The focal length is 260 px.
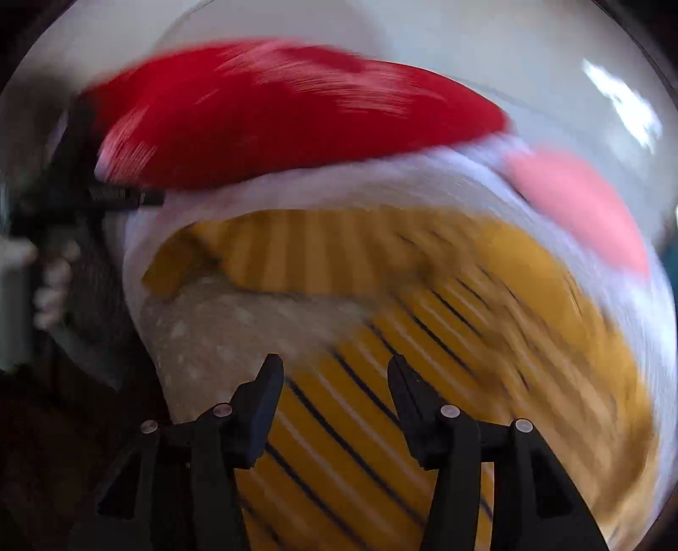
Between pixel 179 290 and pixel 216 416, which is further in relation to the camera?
pixel 179 290

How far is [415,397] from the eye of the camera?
8.2cm

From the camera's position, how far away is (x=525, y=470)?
0.04 m

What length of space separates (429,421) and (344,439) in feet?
0.38

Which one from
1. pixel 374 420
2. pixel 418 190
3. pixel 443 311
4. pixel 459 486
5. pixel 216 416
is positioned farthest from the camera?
pixel 418 190

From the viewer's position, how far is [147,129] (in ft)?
0.84

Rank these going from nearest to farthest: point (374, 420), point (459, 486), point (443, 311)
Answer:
1. point (459, 486)
2. point (374, 420)
3. point (443, 311)

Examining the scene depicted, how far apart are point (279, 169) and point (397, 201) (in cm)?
22.0

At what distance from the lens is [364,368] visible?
20.4cm

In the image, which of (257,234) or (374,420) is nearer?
(374,420)

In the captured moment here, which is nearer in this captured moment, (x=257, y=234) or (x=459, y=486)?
(x=459, y=486)

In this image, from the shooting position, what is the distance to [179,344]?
8.41 inches

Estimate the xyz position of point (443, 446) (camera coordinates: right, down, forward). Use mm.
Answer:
(31, 46, 62)

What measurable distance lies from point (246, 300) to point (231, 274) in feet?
0.12

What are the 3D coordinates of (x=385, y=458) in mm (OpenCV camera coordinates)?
(34, 118, 155)

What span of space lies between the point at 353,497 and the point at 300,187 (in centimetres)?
41.1

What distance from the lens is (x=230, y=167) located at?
381 mm

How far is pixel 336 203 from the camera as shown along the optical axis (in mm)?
374

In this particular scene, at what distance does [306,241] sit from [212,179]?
0.783 ft

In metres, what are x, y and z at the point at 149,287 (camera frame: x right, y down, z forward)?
(-0.215, -0.004, 0.243)

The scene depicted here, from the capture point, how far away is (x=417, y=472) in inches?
5.80

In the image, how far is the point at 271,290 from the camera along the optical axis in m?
0.25

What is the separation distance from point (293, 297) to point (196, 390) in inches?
4.86
